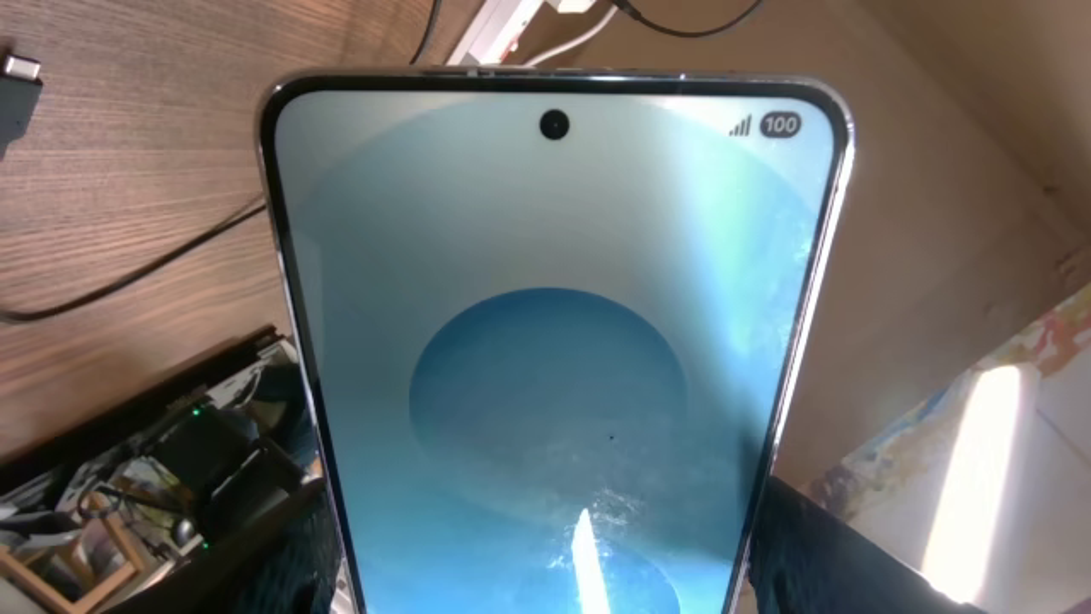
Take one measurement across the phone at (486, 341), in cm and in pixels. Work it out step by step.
True size ~ 7.1 cm
Opposite edges: (299, 341), (803, 341)
Size in pixels = 803 - 299 = 504 px
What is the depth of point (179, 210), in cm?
30.1
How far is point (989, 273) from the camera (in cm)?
81.3
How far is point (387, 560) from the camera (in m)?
0.09
